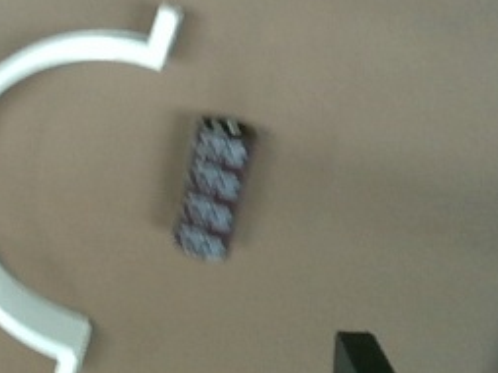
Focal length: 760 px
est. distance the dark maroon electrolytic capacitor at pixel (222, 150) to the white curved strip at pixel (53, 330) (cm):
13.4
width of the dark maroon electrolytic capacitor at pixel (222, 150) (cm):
2.6
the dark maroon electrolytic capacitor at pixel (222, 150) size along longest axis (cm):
6.6
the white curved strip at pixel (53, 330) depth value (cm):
38.5
